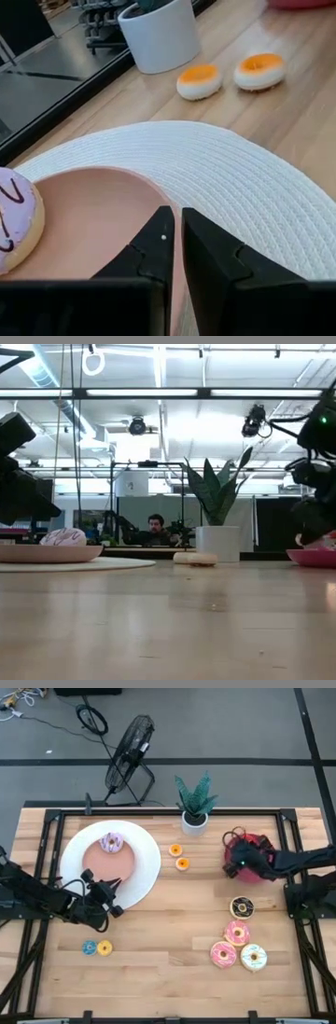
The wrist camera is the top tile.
viewer distance to the spot at pixel [229, 64]:
35.8 cm
farther one between the spot at pixel [10, 96] and the spot at pixel [298, 95]:
the spot at pixel [10, 96]
distance camera to the spot at pixel [244, 226]:
18.8 cm
distance camera to the spot at pixel [89, 177]:
23.8 cm
